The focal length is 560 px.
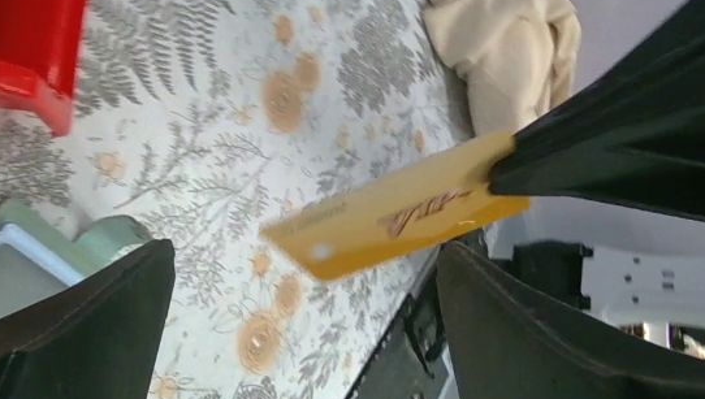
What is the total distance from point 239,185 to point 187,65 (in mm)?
86

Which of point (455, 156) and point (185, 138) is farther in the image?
point (185, 138)

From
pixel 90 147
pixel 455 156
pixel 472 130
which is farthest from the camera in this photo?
pixel 472 130

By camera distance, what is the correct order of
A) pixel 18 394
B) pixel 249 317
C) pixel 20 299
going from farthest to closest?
pixel 249 317 > pixel 20 299 > pixel 18 394

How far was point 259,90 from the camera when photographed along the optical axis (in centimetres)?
39.1

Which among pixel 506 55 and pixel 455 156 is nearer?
pixel 455 156

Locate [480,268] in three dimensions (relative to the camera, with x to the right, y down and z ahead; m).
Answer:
(0.026, 0.014, 0.119)

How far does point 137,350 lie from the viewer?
11.6 cm

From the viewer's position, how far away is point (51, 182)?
26.5 cm

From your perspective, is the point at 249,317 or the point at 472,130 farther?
the point at 472,130

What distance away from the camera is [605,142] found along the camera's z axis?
0.167 meters

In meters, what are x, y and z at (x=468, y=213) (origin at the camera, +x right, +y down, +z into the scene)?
(0.038, 0.005, 0.190)

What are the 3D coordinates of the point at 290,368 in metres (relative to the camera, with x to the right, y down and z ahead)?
(-0.046, 0.123, 0.412)

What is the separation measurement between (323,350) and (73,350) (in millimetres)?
373

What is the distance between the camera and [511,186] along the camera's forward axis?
18.0 cm

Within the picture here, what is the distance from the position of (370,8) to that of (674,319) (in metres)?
0.367

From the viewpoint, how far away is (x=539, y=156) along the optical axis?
0.172 metres

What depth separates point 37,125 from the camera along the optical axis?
0.259 meters

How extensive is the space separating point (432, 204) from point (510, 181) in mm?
25

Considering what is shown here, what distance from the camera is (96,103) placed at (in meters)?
0.285

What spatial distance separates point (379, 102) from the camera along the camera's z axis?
20.75 inches

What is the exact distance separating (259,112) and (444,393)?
38.0 centimetres
